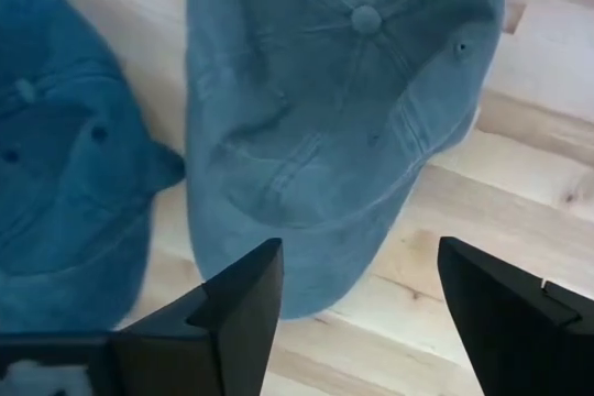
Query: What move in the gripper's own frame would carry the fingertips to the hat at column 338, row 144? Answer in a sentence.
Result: The hand-frame displacement from the fingertips to the hat at column 338, row 144 is 0.010 m to the left, 0.011 m up and 0.109 m forward.
